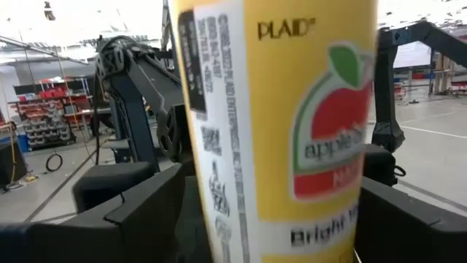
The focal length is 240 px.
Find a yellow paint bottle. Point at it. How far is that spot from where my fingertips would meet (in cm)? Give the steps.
Where the fingertips would meet: at (257, 175), depth ~ 11.0 cm
Yellow paint bottle: at (276, 55), depth ~ 4.4 cm
Ahead = object depth - fingertip depth = 4.4 - 11.0 = -6.6 cm
Right of the fingertips ~ -0.3 cm
Down from the fingertips ~ -3.4 cm
Total distance = sqrt(ahead**2 + right**2 + down**2) = sqrt((-6.6)**2 + (-0.3)**2 + (-3.4)**2) = 7.4 cm
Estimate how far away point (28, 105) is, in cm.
443.1
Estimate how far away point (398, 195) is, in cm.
7.4
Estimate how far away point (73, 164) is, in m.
3.893
